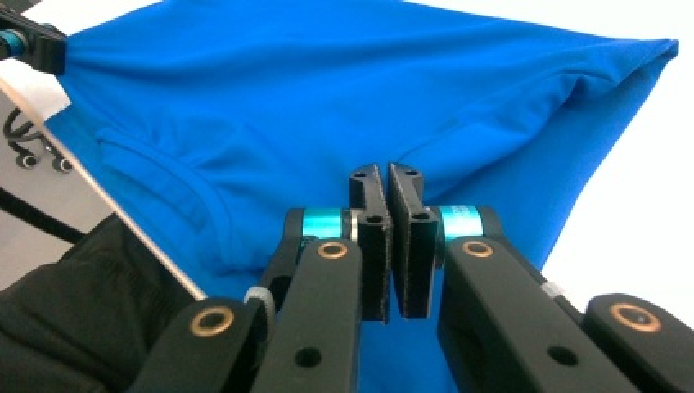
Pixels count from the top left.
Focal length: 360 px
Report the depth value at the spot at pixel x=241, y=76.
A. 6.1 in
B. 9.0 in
B
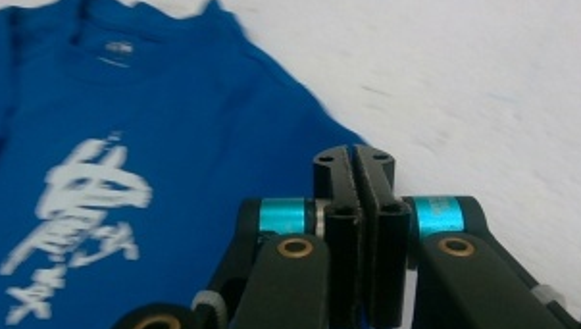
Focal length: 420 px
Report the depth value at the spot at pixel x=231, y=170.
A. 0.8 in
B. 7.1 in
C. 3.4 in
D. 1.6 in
B
